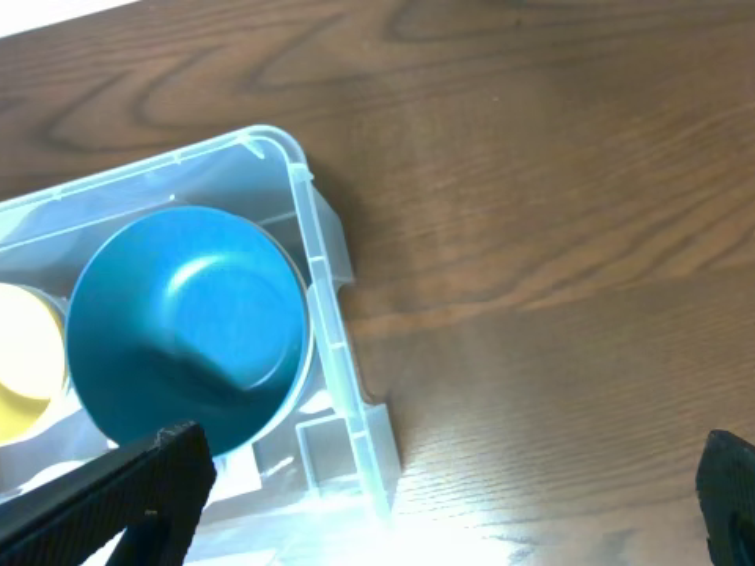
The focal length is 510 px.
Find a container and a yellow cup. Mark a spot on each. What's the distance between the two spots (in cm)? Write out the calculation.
Container: pixel (302, 494), depth ≈ 41.3 cm
Yellow cup: pixel (8, 385), depth ≈ 40.2 cm
Gap in the image plane ≈ 24.9 cm
Depth gap = 41.3 - 40.2 = 1.1 cm
Total distance = √(gap in the image plane² + depth gap²) = √(24.9² + 1.1²) = 24.9 cm
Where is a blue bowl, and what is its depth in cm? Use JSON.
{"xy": [191, 337], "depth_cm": 39.5}
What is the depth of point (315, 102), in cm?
44.1
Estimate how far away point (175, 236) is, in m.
0.36
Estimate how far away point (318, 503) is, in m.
0.41
